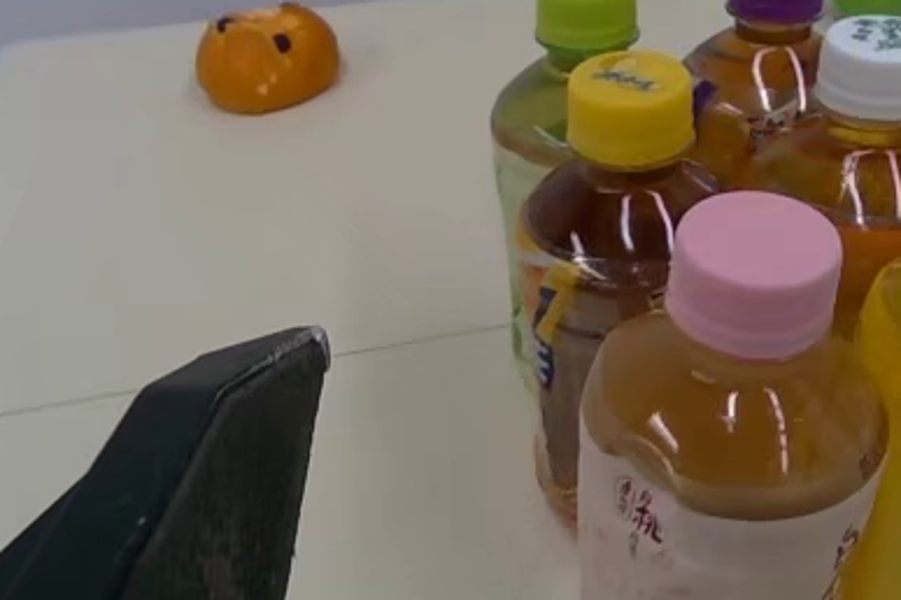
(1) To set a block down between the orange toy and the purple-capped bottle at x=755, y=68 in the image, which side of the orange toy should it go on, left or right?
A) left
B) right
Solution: B) right
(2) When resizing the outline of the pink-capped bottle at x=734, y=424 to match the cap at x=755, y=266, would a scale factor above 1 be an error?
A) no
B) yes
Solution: B) yes
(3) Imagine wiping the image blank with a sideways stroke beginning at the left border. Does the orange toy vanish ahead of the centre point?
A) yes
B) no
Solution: A) yes
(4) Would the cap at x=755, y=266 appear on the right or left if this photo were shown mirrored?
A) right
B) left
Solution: B) left
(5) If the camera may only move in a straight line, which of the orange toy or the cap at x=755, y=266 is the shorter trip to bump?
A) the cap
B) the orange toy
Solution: A) the cap
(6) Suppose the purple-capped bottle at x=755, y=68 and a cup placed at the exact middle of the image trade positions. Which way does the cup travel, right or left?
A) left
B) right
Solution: B) right
